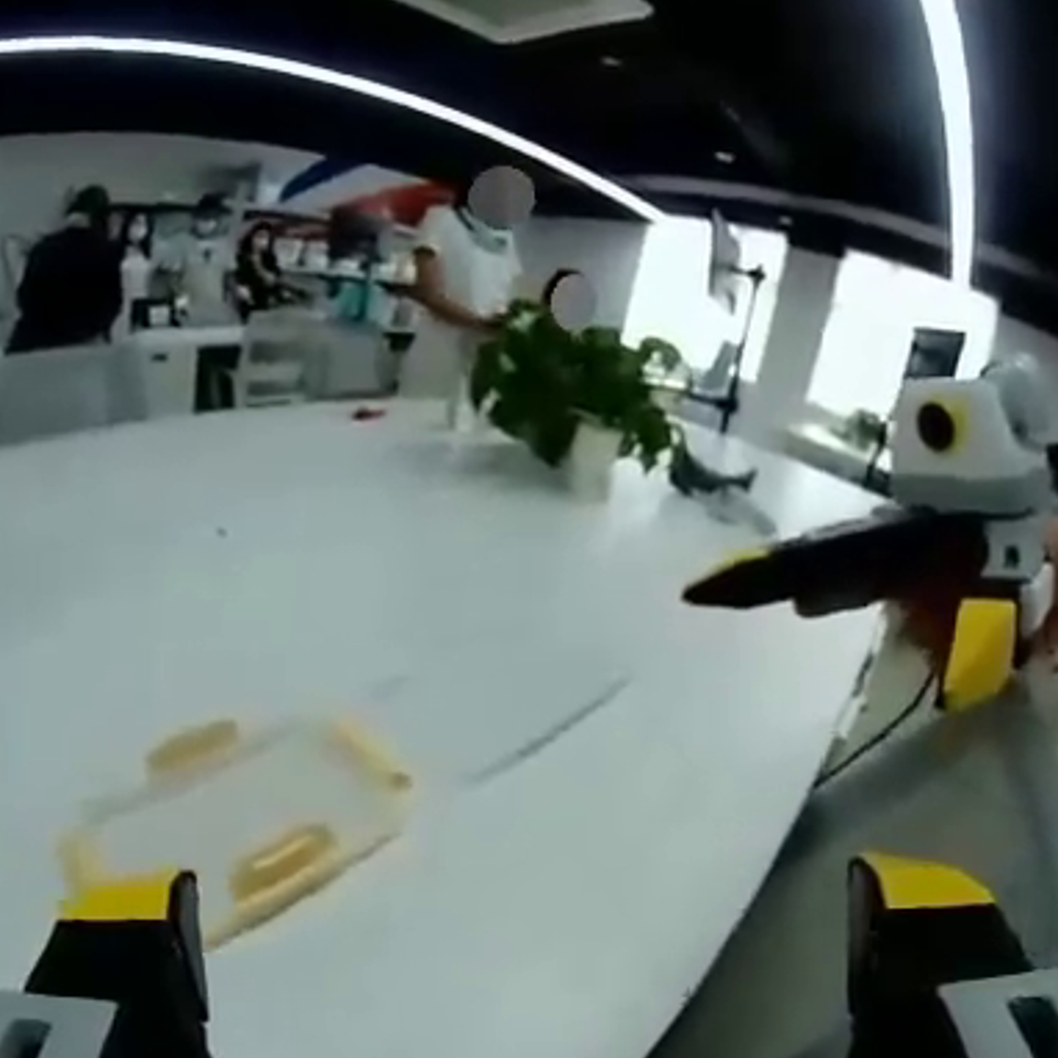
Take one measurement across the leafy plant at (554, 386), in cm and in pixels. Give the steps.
Physical size: about 31.6 cm
Edge pixels: (477, 363), (668, 421)
Size in pixels = sqrt((668 - 477)^2 + (421 - 363)^2) = 200 px
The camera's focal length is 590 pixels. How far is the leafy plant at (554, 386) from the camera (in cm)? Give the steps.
Depth = focal length * physical size / size in pixels = 590 * 31.6 / 200 = 93.2 cm
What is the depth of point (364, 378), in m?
2.616
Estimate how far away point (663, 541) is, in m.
0.808
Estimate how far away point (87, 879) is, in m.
0.212
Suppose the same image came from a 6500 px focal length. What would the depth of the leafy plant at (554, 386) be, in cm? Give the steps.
Depth = focal length * physical size / size in pixels = 6500 * 31.6 / 200 = 1027.0 cm
